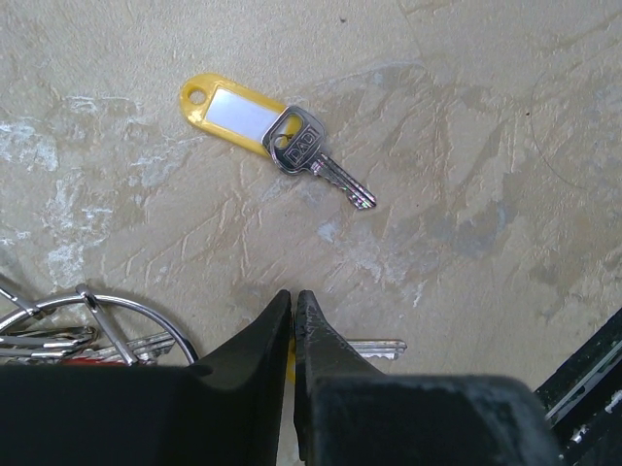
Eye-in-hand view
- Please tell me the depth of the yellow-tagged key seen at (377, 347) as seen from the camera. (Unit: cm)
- approx. 16.2 cm
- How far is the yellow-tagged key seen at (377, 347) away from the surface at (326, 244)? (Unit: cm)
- approx. 5.0 cm
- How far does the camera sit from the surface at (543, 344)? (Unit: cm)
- approx. 18.0 cm
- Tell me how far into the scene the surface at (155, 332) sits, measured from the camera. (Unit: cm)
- approx. 14.3 cm
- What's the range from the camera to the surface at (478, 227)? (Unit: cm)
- approx. 17.1 cm
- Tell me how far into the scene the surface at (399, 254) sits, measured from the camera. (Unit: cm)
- approx. 16.3 cm
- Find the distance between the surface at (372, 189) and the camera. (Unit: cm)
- approx. 16.0 cm
